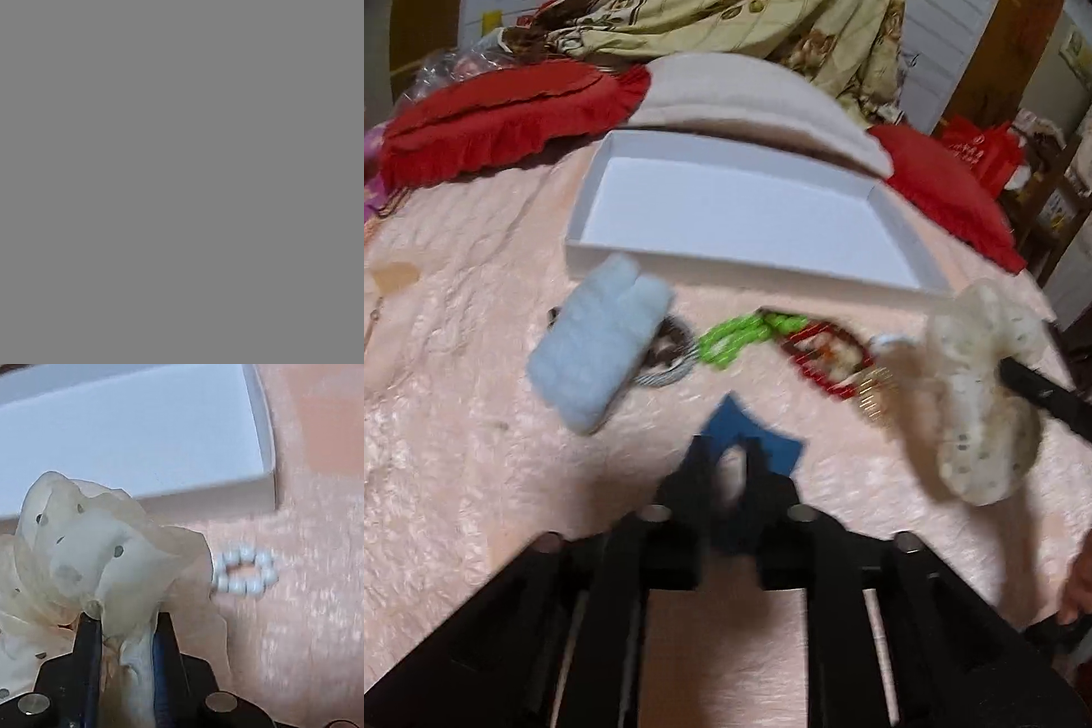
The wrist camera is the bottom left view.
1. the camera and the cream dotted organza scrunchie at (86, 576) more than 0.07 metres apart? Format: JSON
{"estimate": true}
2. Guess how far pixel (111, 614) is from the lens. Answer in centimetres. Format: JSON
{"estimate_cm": 11.1}
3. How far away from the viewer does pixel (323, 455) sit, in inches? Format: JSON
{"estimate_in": 9.8}
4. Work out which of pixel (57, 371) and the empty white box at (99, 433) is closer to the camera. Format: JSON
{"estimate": "empty white box at (99, 433)"}
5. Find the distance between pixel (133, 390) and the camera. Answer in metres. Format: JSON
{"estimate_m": 0.344}
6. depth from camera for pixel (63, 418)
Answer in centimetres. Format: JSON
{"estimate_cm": 34.3}
